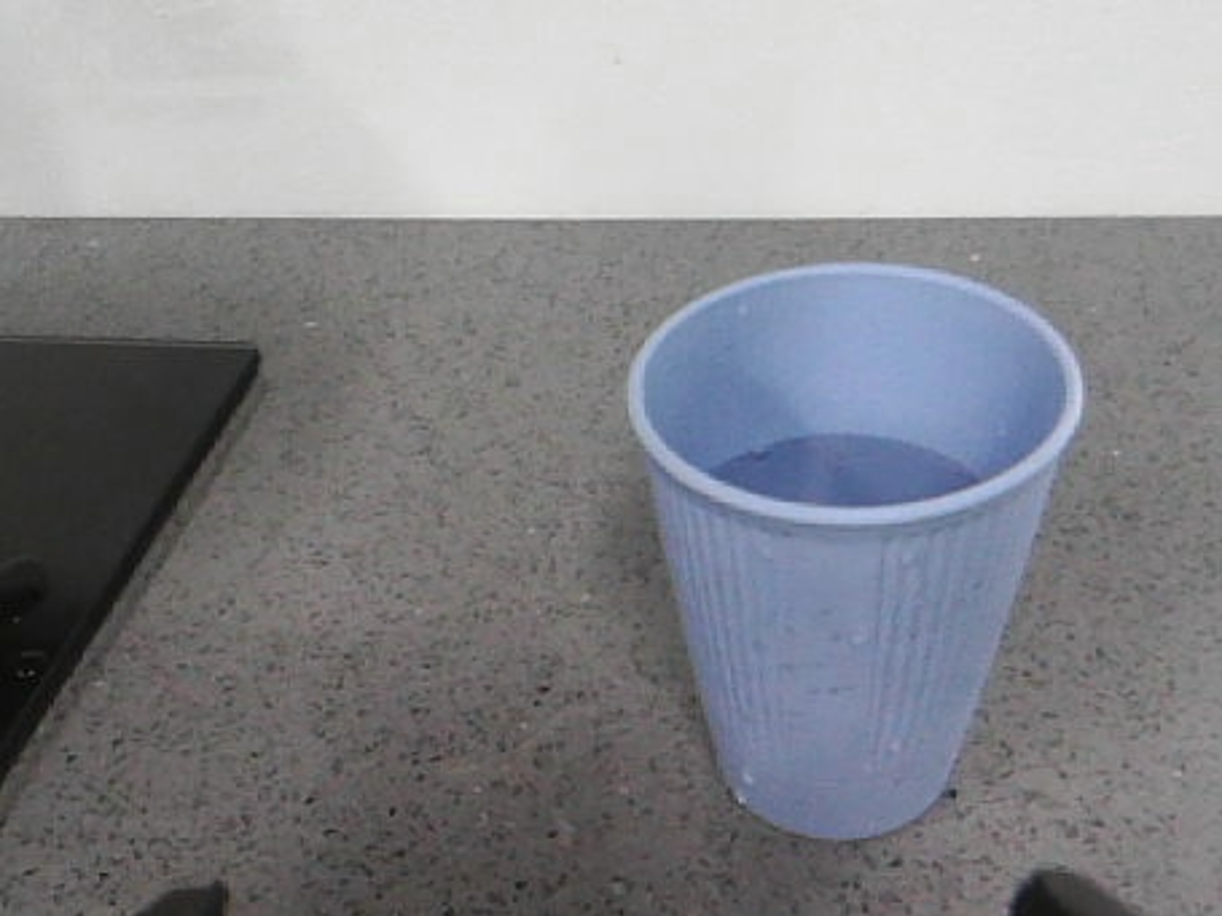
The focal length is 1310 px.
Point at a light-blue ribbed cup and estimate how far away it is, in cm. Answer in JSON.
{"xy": [847, 605], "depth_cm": 22.9}
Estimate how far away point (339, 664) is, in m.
0.35
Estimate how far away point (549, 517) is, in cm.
39.0
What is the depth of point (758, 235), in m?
0.50
